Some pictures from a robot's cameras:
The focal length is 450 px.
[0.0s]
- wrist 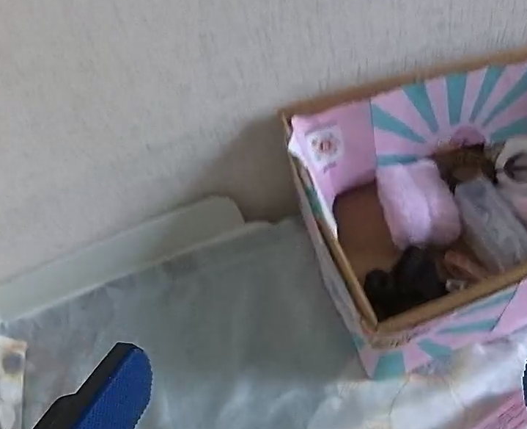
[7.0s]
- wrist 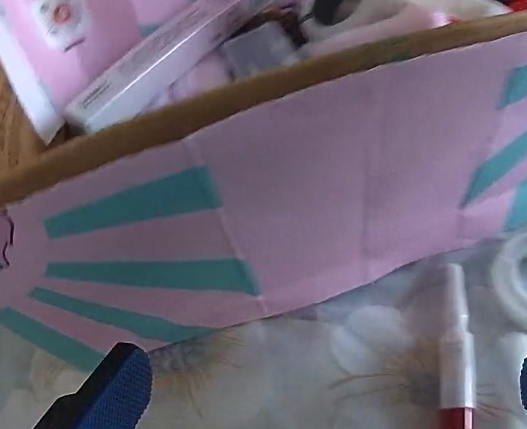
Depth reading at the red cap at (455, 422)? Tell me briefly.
From the lens, the red cap at (455, 422) is about 137 mm away.
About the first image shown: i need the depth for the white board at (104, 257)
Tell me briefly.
The range from the camera to the white board at (104, 257) is 350 mm.
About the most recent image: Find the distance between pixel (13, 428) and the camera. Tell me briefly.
The camera sees pixel (13, 428) at a depth of 154 mm.
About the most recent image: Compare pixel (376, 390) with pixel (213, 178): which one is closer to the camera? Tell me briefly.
Measured from the camera, the closer of pixel (376, 390) and pixel (213, 178) is pixel (213, 178).
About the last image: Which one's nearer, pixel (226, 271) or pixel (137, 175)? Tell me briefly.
Between pixel (226, 271) and pixel (137, 175), the lens is nearest to pixel (137, 175).
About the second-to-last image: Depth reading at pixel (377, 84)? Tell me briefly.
Pixel (377, 84) is at a depth of 313 mm.
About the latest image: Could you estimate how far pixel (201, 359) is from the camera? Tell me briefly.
Pixel (201, 359) appears at a camera distance of 167 mm.
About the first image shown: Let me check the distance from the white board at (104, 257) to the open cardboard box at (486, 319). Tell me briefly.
Straight-line distance, the white board at (104, 257) to the open cardboard box at (486, 319): 286 mm.
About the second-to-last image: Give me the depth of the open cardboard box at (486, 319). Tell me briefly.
The distance from the camera to the open cardboard box at (486, 319) is 242 mm.
